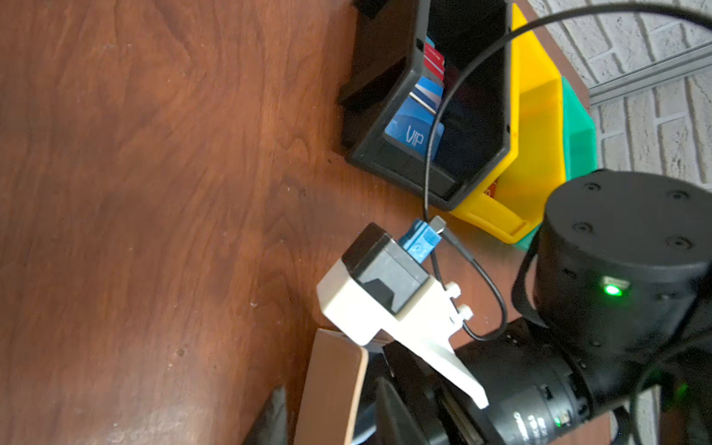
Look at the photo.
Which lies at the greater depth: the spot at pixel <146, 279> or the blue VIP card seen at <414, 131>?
the blue VIP card seen at <414, 131>
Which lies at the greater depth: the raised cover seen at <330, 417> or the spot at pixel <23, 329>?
the raised cover seen at <330, 417>
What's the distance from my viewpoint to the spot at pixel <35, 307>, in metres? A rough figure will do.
0.12 metres
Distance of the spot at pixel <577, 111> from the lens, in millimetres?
403 millimetres
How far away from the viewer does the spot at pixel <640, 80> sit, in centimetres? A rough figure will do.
74 centimetres
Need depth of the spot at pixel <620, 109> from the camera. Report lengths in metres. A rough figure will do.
0.77 metres
